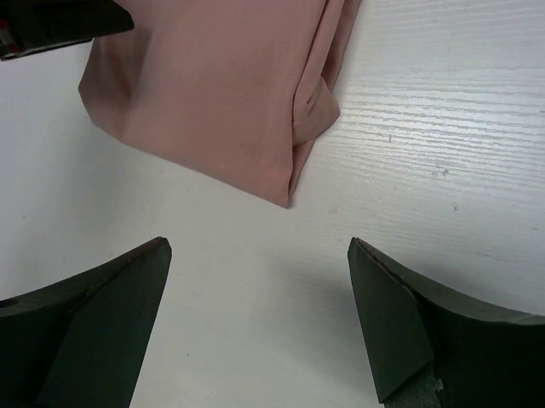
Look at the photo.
(1) The point at [101, 189] further away than the point at [319, 325]? Write 1 for yes and 0 for no.
Solution: 1
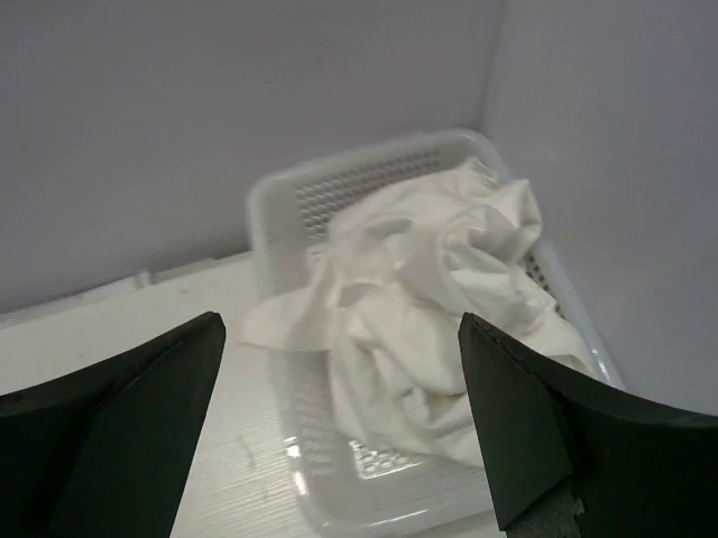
(2) The point at [28, 307] further away than the point at [176, 174]? Write 1 for yes and 0 for no.
Solution: 1
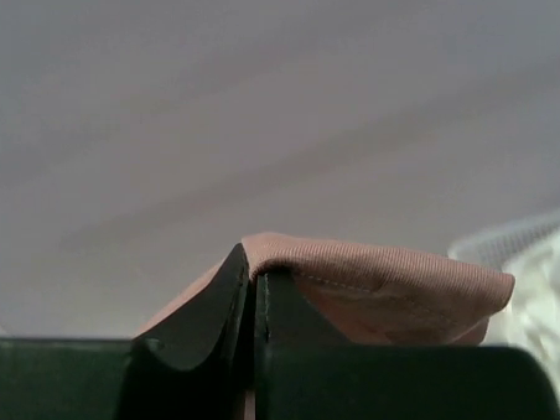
(3) The point at [141, 320] further away than the point at [330, 62]? Write 1 for yes and 0 for no.
Solution: 1
